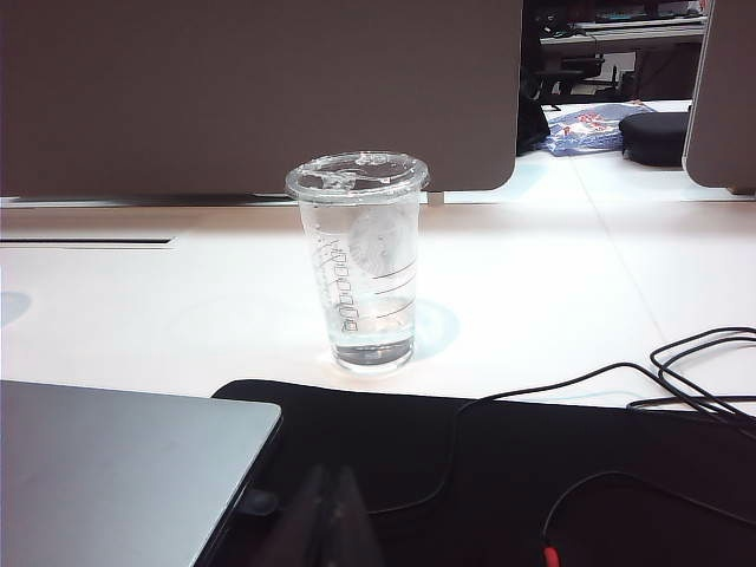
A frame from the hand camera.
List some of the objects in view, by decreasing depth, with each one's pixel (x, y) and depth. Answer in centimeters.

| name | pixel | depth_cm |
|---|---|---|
| clear plastic bag | [592, 129] | 95.6 |
| black case | [649, 138] | 81.6 |
| computer monitor | [147, 99] | 71.5 |
| computer monitor | [718, 151] | 64.8 |
| thin black cable | [650, 403] | 35.4 |
| clear plastic cup | [359, 210] | 33.3 |
| black desk mat | [514, 460] | 30.8 |
| silver laptop | [92, 477] | 29.3 |

